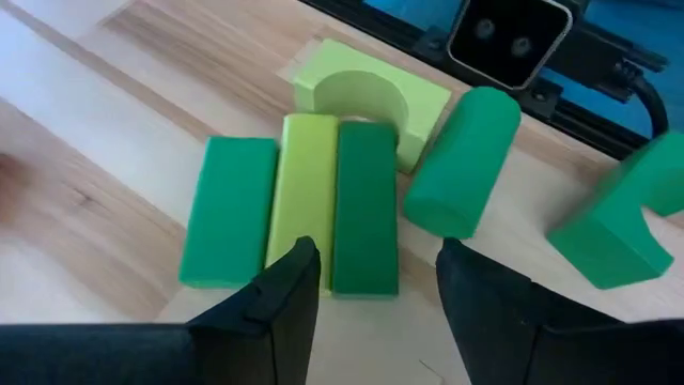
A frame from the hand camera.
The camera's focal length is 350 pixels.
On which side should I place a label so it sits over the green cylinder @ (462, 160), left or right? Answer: Right
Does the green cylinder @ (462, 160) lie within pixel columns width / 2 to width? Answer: Yes
